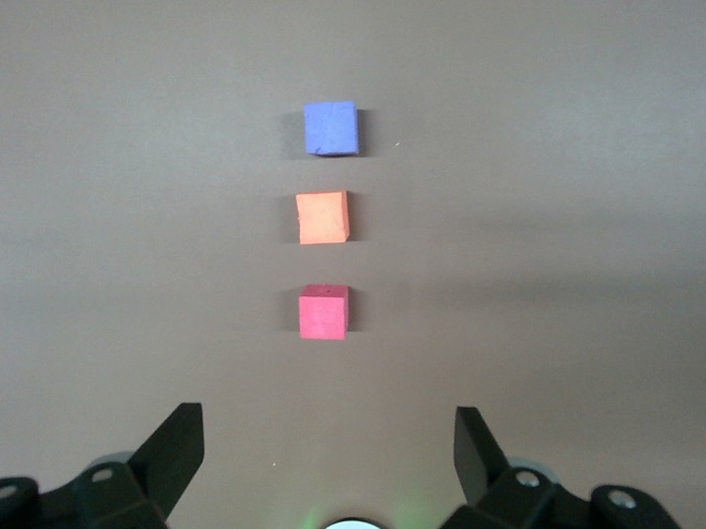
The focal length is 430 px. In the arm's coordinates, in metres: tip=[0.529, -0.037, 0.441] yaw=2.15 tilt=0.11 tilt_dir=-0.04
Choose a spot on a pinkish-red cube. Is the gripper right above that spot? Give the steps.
Pinkish-red cube: pixel (322, 311)
Going straight down, the gripper lands at: (370, 255)
Error right in the picture ≈ -0.063 m
Error up in the picture ≈ -0.065 m
Picture right, in the arm's axes = (cos(yaw), sin(yaw)) = (cos(2.15), sin(2.15)) = (-0.547, 0.837)
Picture up, in the arm's axes = (-sin(yaw), cos(yaw)) = (-0.837, -0.547)
Move = error right * picture right + error up * picture up = -0.063 * (-0.547, 0.837) + (-0.065) * (-0.837, -0.547) = (0.089, -0.017) m
Target = tip + move = (0.529, -0.037) + (0.089, -0.017) = (0.618, -0.054) m
Distance to move = sqrt(0.089^2 + (-0.017)^2) = 0.091 m
Lined up (within 0.02 m)? 0.091 >= 0.02, so no
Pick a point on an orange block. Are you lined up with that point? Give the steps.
Orange block: pixel (322, 217)
Going straight down, the gripper lands at: (370, 255)
Error right in the picture ≈ -0.057 m
Error up in the picture ≈ 0.059 m
Picture right, in the arm's axes = (cos(yaw), sin(yaw)) = (cos(2.15), sin(2.15)) = (-0.547, 0.837)
Picture up, in the arm's axes = (-sin(yaw), cos(yaw)) = (-0.837, -0.547)
Move = error right * picture right + error up * picture up = -0.057 * (-0.547, 0.837) + 0.059 * (-0.837, -0.547) = (-0.018, -0.080) m
Target = tip + move = (0.529, -0.037) + (-0.018, -0.080) = (0.511, -0.117) m
Distance to move = sqrt((-0.018)^2 + (-0.080)^2) = 0.082 m
Lined up (within 0.02 m)? 0.082 >= 0.02, so no
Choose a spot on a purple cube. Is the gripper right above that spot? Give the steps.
Purple cube: pixel (332, 127)
Going straight down, the gripper lands at: (370, 255)
Error right in the picture ≈ -0.041 m
Error up in the picture ≈ 0.167 m
Picture right, in the arm's axes = (cos(yaw), sin(yaw)) = (cos(2.15), sin(2.15)) = (-0.547, 0.837)
Picture up, in the arm's axes = (-sin(yaw), cos(yaw)) = (-0.837, -0.547)
Move = error right * picture right + error up * picture up = -0.041 * (-0.547, 0.837) + 0.167 * (-0.837, -0.547) = (-0.117, -0.126) m
Target = tip + move = (0.529, -0.037) + (-0.117, -0.126) = (0.412, -0.163) m
Distance to move = sqrt((-0.117)^2 + (-0.126)^2) = 0.172 m
Lined up (within 0.02 m)? 0.172 >= 0.02, so no
